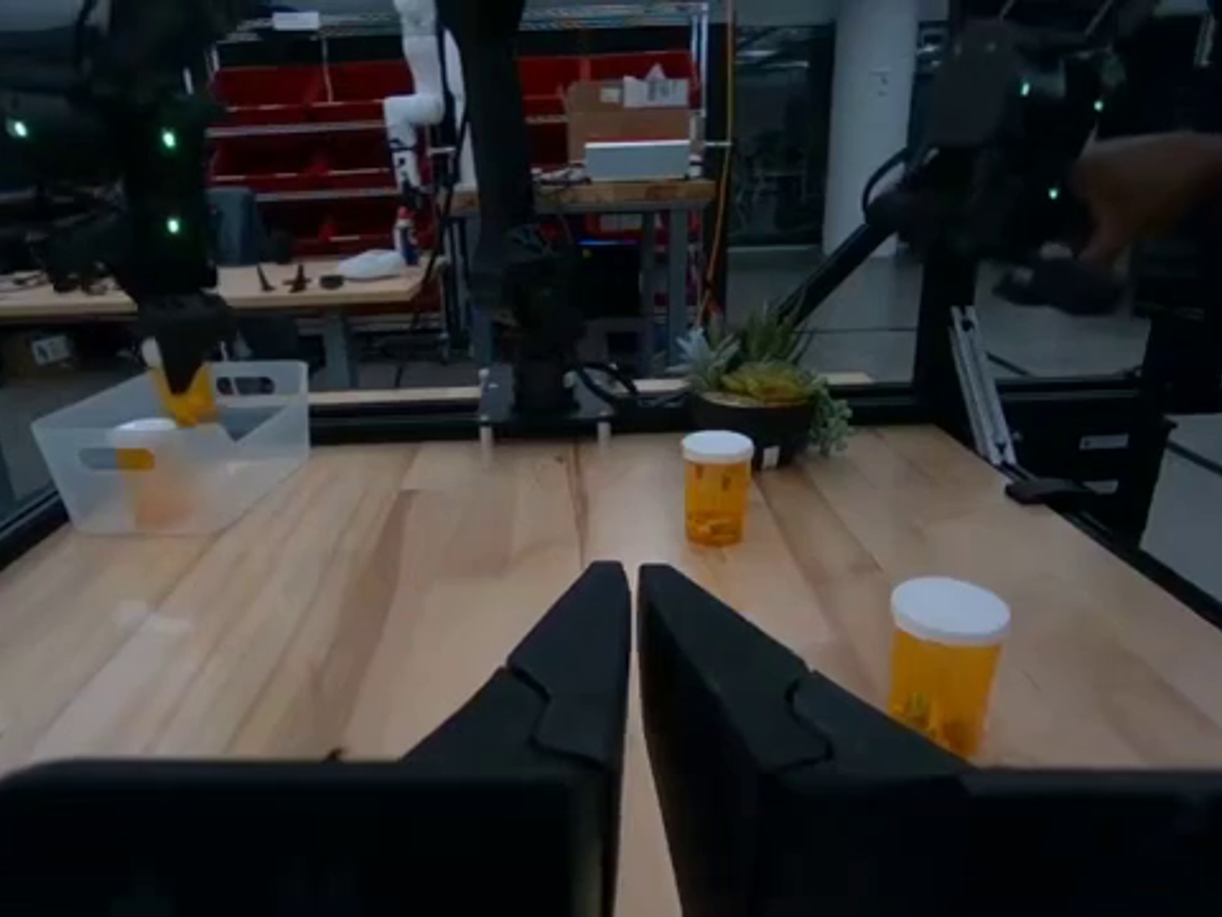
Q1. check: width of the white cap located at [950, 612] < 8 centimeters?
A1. yes

